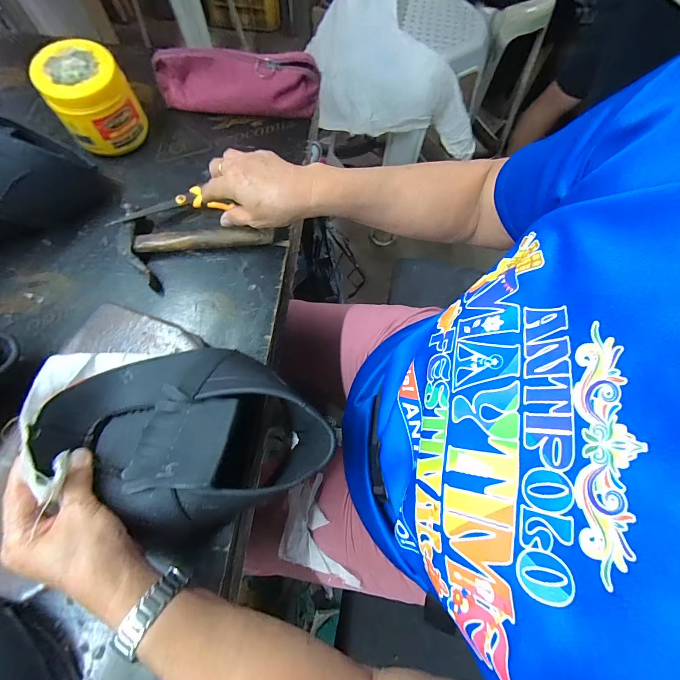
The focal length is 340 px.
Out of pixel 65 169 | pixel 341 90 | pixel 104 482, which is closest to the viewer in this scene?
pixel 104 482

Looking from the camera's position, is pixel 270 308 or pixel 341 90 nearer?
pixel 270 308

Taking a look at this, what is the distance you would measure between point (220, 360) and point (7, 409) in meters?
0.241

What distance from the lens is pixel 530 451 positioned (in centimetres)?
19.0

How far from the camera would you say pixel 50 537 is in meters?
0.244

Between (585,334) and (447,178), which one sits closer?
(585,334)

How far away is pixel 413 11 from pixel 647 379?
1.048 meters

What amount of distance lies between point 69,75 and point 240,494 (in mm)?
513

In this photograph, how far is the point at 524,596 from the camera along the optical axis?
169mm

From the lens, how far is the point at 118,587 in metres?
0.237

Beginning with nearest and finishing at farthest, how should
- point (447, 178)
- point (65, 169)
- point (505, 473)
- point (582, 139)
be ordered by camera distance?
point (505, 473), point (582, 139), point (447, 178), point (65, 169)

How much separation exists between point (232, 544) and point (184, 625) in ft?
0.297

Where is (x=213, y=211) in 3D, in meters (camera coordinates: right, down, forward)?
(-0.167, -0.170, 0.451)

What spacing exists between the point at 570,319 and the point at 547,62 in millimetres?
1503

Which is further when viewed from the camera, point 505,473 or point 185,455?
point 185,455

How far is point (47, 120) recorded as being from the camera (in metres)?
0.493

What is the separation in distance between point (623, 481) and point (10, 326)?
558 millimetres

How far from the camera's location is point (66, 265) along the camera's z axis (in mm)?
422

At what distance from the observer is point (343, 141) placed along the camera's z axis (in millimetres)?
1343

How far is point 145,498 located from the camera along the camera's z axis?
0.277 m

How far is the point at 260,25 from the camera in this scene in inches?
66.04

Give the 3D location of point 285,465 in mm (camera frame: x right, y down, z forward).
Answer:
(-58, 132, 360)

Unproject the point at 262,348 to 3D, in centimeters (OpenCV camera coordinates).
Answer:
(-9.0, 1.0, 39.5)
